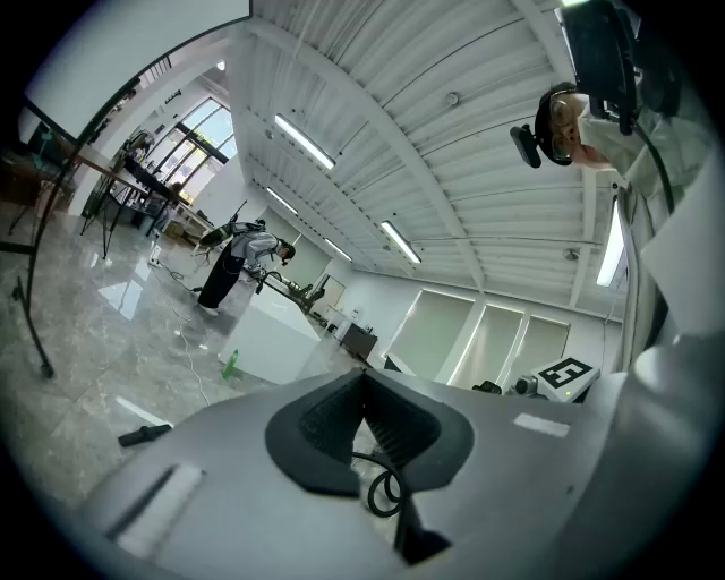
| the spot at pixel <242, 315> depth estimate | 46 in |
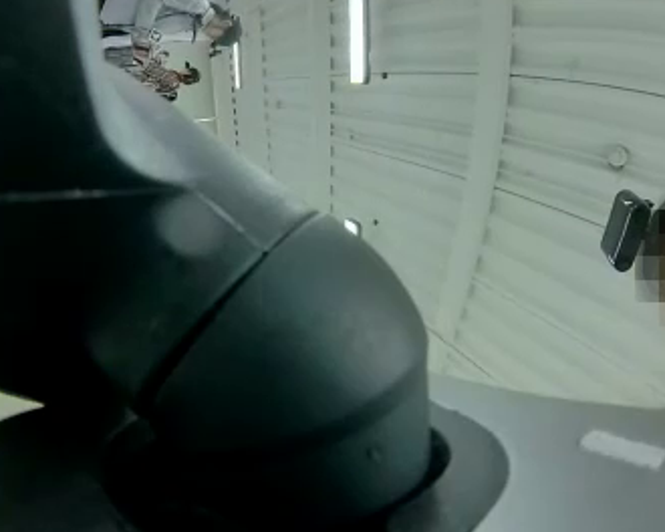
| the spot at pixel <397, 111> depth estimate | 92 in |
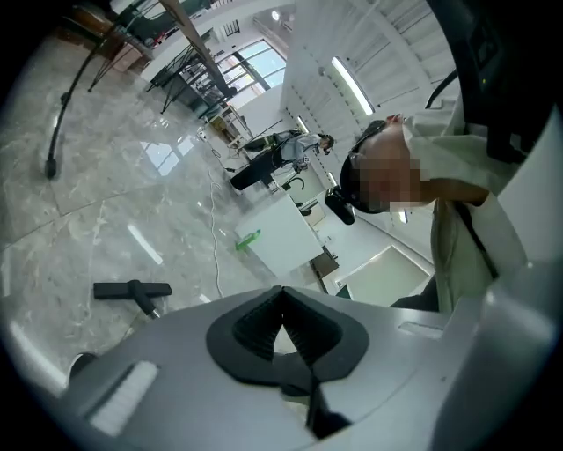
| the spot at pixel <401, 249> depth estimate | 114 in |
